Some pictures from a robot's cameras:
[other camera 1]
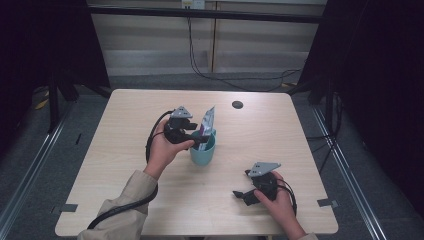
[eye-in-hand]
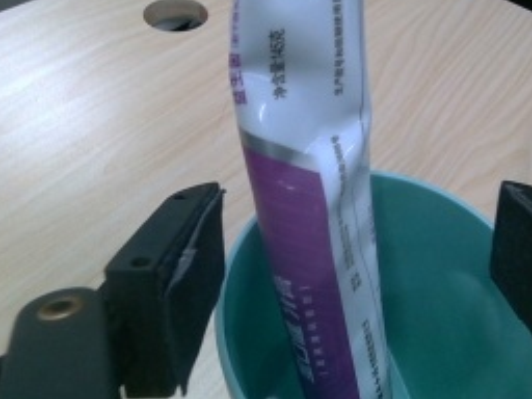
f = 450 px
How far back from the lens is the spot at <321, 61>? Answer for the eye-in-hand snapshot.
9.9 centimeters.
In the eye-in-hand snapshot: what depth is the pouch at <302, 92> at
10.3 centimeters.
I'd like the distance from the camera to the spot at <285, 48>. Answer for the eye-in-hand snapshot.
9.7 centimeters.
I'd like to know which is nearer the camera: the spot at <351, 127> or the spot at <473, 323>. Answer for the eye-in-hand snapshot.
The spot at <351, 127>.
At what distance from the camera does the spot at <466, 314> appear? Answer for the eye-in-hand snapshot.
14.7 centimeters.
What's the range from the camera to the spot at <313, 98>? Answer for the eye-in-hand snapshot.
10.4 centimeters.
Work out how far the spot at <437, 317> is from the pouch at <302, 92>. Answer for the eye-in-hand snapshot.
10.4 centimeters.
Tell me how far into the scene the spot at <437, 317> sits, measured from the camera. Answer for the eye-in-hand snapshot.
16.0 centimeters.
